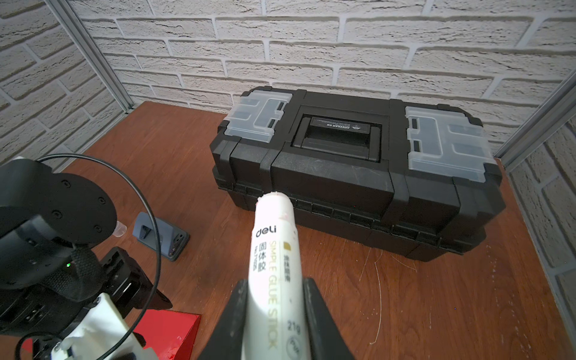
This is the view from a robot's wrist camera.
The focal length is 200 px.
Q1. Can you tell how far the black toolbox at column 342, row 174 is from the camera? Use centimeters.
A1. 26.7 cm.

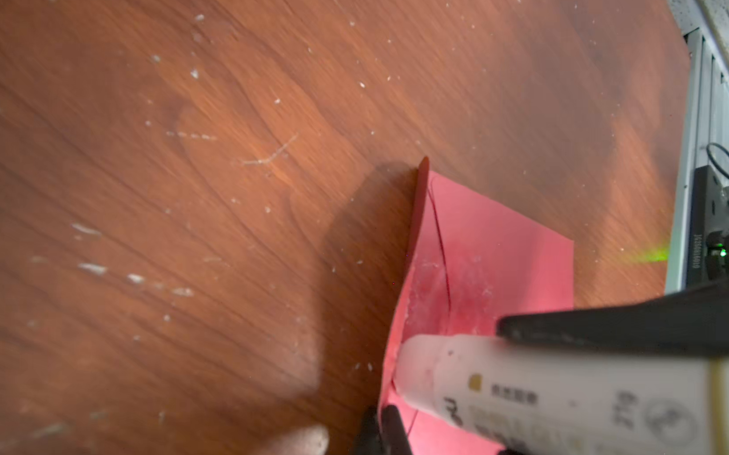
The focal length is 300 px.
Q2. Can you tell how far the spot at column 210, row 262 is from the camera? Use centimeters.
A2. 8.6 cm.

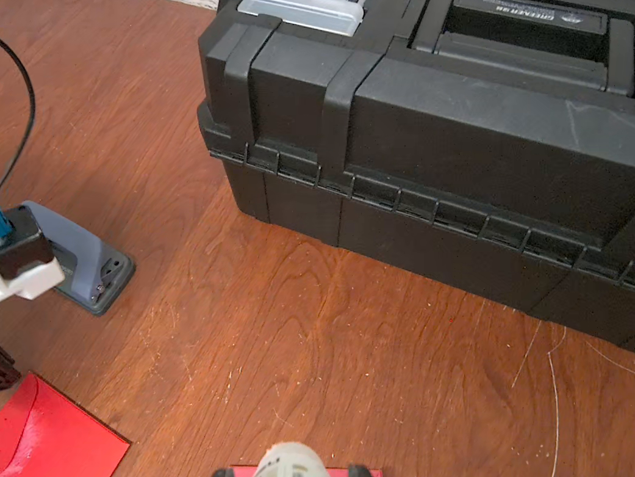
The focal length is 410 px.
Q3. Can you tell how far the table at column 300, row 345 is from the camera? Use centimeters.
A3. 33.8 cm.

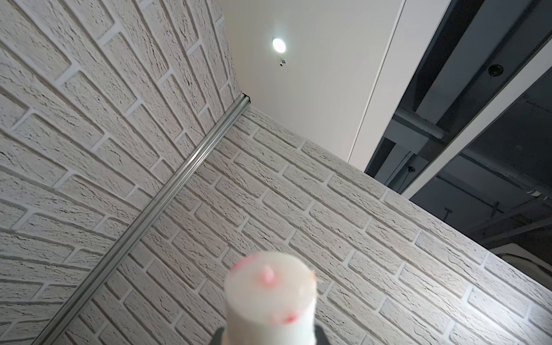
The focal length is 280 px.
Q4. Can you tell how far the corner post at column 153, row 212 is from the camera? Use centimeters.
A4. 74.6 cm.

